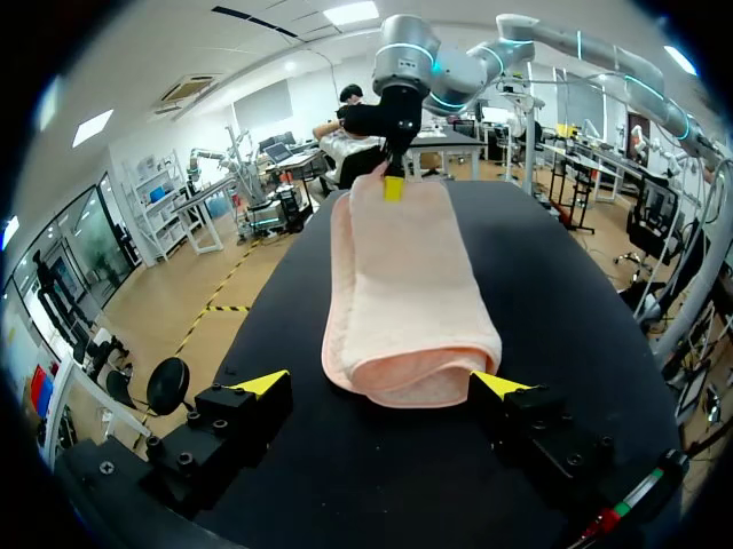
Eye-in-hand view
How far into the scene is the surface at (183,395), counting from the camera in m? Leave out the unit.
0.71
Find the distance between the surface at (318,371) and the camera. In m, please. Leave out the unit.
0.29
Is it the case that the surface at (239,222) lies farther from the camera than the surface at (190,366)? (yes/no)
yes
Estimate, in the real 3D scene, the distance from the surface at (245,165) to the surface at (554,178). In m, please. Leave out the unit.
4.10
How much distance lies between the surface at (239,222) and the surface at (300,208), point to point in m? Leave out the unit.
0.90
